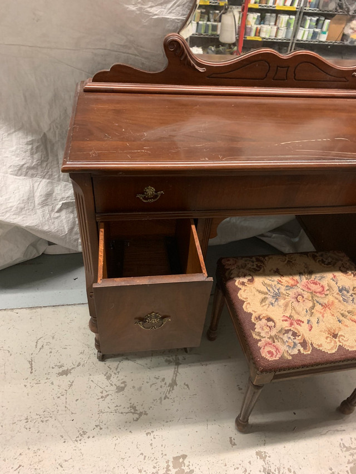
- required jaw opening for the desk leg at <88, 240>: 0.05m
- the desk leg at <88, 240> depth from viewpoint: 1.50m
- measured depth of the scrolled carving on crest at <181, 51>: 1.57m
- the scrolled carving on crest at <181, 51> max extent: 0.16m
